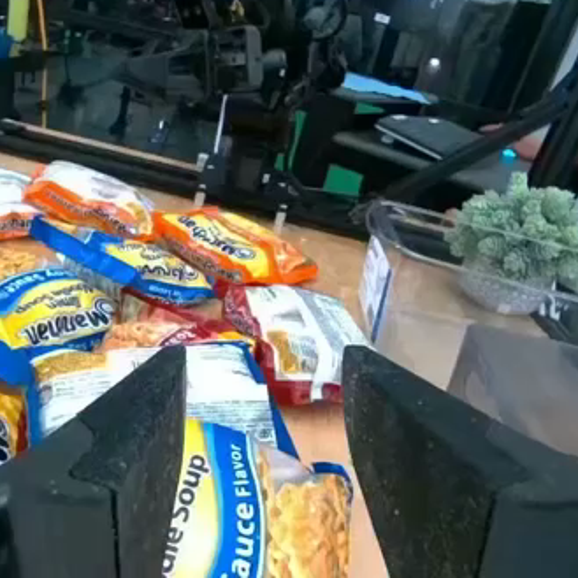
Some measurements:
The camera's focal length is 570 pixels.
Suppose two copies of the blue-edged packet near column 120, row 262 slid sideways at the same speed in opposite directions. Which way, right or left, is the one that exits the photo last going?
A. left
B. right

B

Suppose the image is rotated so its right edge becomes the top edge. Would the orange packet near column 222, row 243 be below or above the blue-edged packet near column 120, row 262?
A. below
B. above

B

